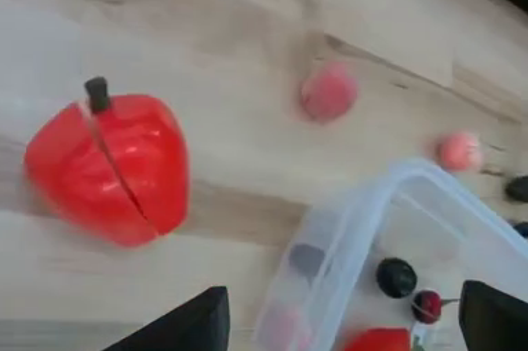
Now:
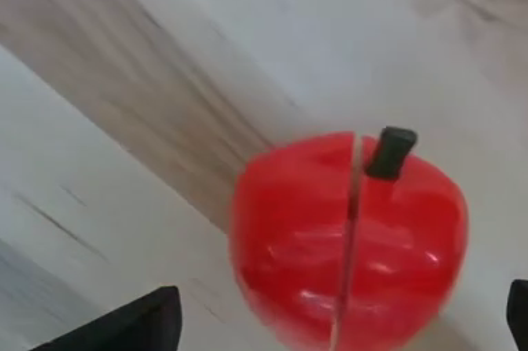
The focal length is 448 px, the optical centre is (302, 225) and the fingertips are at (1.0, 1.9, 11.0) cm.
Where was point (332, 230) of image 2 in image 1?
[93, 149]
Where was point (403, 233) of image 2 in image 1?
[132, 129]
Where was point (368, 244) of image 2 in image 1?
[116, 143]
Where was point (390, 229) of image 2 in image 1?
[123, 130]
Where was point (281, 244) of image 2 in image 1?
[70, 171]
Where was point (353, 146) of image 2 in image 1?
[79, 108]
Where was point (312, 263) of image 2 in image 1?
[93, 169]
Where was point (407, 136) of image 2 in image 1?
[100, 82]
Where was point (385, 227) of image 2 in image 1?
[120, 131]
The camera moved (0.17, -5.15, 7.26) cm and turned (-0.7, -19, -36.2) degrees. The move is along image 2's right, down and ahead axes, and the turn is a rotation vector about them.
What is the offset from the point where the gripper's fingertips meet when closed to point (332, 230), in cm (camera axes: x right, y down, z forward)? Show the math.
In image 1: (93, 149)
Lens distortion: small
With the camera's turn undone = (93, 149) rotated by (0.7, 19, 36.2) degrees = (324, 91)
Shift in y = 91 − 230 = -139 px
Pixels from centre = 91 − 225 = -134 px
Depth = (focal length × move down − pixels from centre × move ahead) ÷ shift = (448 × (-5.15) − (-134) × 7.26) ÷ (-139) = (-2307.2 − (-972.84)) ÷ (-139) = -1334.36 ÷ (-139) = 9.6 cm
Right of the camera = (x − centre x) × depth ÷ focal length = (332 − 302) × 9.6 ÷ 448 = 0.6 cm
Down from the camera = (y − centre y) × depth ÷ focal length = (230 − 225) × 9.6 ÷ 448 = 0.1 cm
Offset = (right, down, depth) − fingertips = (0.6, 0.1, 9.6) − (1.0, 1.9, 11.0) = (-0.4, -1.8, -1.4) cm
Would closing now pinch that exact spot? no
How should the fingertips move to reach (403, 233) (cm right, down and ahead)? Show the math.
In image 1: (132, 129)
Lens distortion: small
With the camera's turn undone = (132, 129) rotated by (0.7, 19, 36.2) degrees = (365, 93)
Shift in y = 93 − 233 = -140 px
Pixels from centre = 93 − 225 = -132 px
Depth = (focal length × move down − pixels from centre × move ahead) ÷ shift = (448 × (-5.15) − (-132) × 7.26) ÷ (-140) = (-2307.2 − (-958.32)) ÷ (-140) = -1348.88 ÷ (-140) = 9.6 cm
Right of the camera = (x − centre x) × depth ÷ focal length = (403 − 302) × 9.6 ÷ 448 = 2.2 cm
Down from the camera = (y − centre y) × depth ÷ focal length = (233 − 225) × 9.6 ÷ 448 = 0.2 cm
Offset = (right, down, depth) − fingertips = (2.2, 0.2, 9.6) − (1.0, 1.9, 11.0) = (1.2, -1.7, -1.4) cm
Would closing now pinch that exact spot? no
